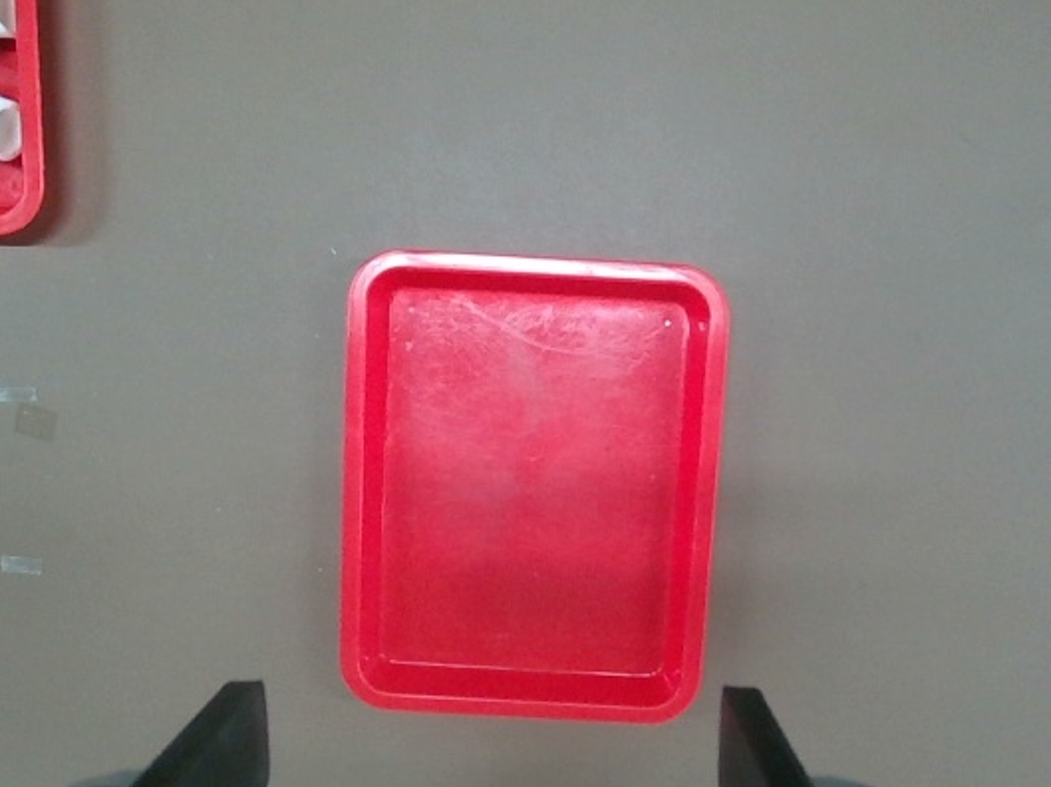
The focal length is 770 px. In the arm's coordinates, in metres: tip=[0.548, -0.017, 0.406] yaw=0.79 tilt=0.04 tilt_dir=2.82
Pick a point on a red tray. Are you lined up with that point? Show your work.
Red tray: at (533, 400)
Spot straight below the gripper: (543, 460)
Error right in the image ≈ -0.006 m
Error up in the image ≈ 0.045 m
Image right, in the arm's axes = (cos(yaw), sin(yaw)) = (cos(0.79), sin(0.79)) = (0.704, 0.710)
Image up, in the arm's axes = (-sin(yaw), cos(yaw)) = (-0.710, 0.704)
Move = error right × image right + error up × image up = -0.006 × (0.704, 0.710) + 0.045 × (-0.710, 0.704) = (-0.036, 0.027) m
Target = tip + move = (0.548, -0.017) + (-0.036, 0.027) = (0.512, 0.010) m
Length of the move = √((-0.036)² + 0.027²) = 0.045 m
Lined up (within 0.02 m)? 0.045 ≥ 0.02, so no
